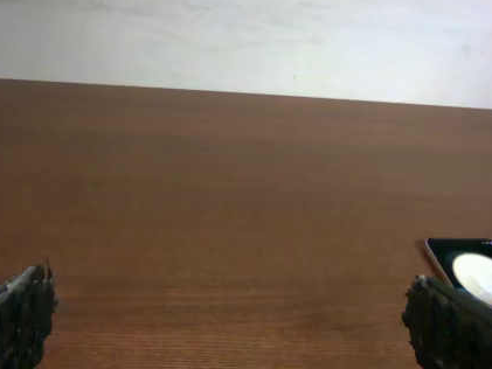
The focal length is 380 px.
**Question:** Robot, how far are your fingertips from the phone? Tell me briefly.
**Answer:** Measured from the fingertips, the phone is 13 in away.

